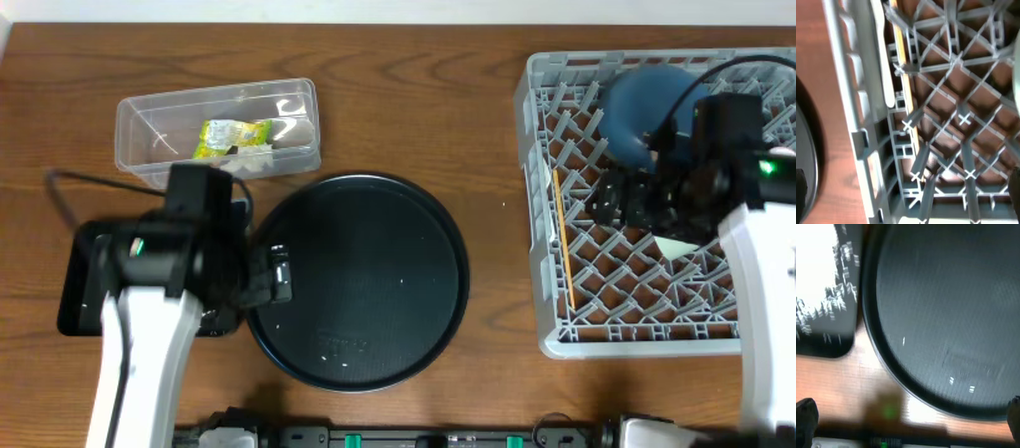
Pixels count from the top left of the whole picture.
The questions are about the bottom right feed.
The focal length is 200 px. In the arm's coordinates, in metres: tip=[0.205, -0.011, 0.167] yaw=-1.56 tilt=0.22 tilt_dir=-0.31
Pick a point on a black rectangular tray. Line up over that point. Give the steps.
Black rectangular tray: at (806, 345)
Going straight down, the gripper lands at: (903, 328)
Offset right in the image ~ -0.125 m
Offset up in the image ~ -0.021 m
Image right, in the arm's axes = (cos(yaw), sin(yaw)) = (cos(-1.56), sin(-1.56)) = (0.011, -1.000)
Image up, in the arm's axes = (-sin(yaw), cos(yaw)) = (1.000, 0.011)
Move = offset right * image right + offset up * image up = -0.125 * (0.011, -1.000) + (-0.021) * (1.000, 0.011) = (-0.022, 0.125) m
Target = tip + move = (0.205, -0.011) + (-0.022, 0.125) = (0.183, 0.114) m
Distance to move = sqrt((-0.022)**2 + 0.125**2) = 0.127 m
Already lined up (within 0.02 m)? 0.127 >= 0.02, so no
